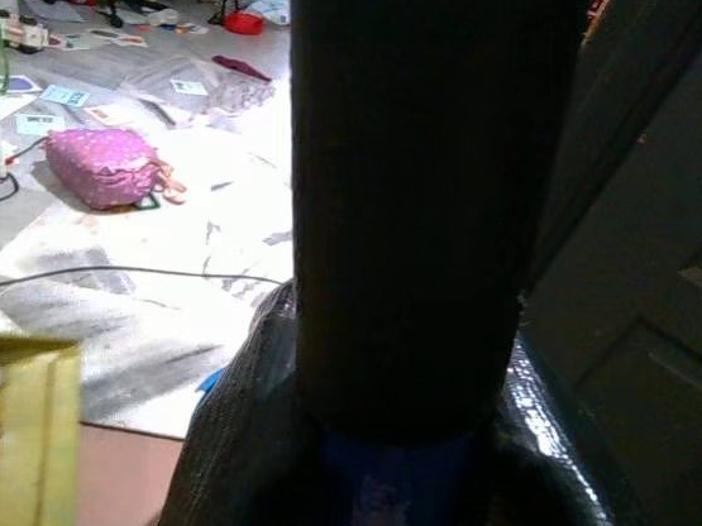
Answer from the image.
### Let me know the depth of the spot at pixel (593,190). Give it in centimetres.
64

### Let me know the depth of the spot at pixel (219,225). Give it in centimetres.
145

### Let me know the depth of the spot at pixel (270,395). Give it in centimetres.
6

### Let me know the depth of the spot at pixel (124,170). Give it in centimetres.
131

